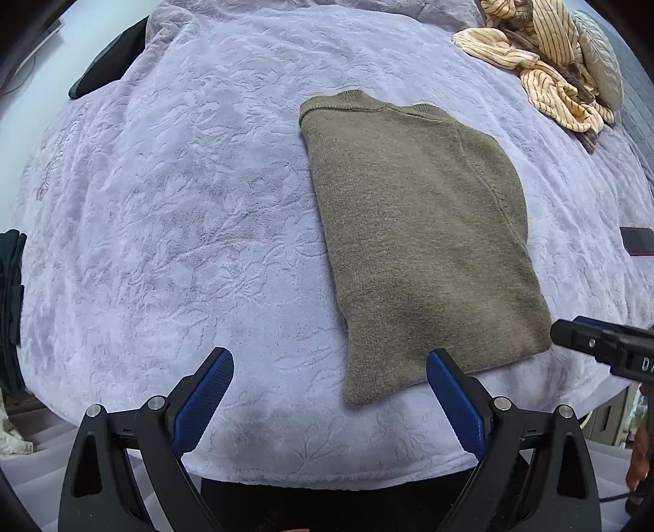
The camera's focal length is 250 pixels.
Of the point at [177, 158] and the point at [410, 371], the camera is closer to the point at [410, 371].
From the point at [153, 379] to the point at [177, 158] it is 9 inches.
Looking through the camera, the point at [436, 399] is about 7 inches away.
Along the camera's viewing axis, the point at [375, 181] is 7 inches out.
